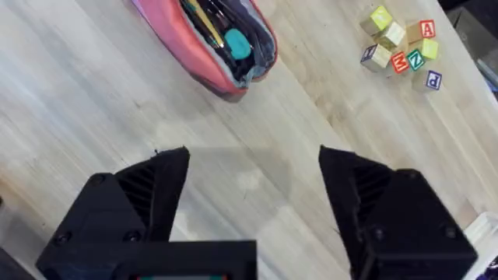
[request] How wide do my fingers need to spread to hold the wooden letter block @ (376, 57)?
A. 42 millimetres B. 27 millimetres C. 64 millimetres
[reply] A.
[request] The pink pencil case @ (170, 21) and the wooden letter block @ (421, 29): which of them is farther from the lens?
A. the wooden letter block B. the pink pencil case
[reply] A.
